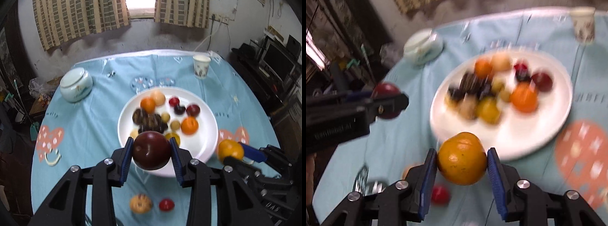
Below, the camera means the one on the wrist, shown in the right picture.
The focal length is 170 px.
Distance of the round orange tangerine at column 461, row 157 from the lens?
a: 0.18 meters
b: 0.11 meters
b: 0.11 meters
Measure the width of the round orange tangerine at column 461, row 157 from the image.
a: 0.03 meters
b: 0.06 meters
a: 0.03 meters
